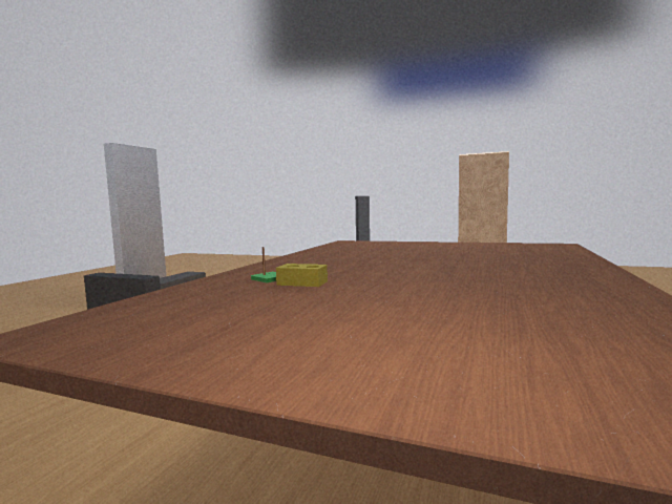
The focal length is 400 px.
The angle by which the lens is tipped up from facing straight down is 83 deg.
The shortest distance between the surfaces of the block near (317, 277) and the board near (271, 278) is 1cm.
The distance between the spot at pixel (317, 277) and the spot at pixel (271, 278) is 13cm.
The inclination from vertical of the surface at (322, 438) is 0 deg.
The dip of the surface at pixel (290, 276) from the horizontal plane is 90 deg.
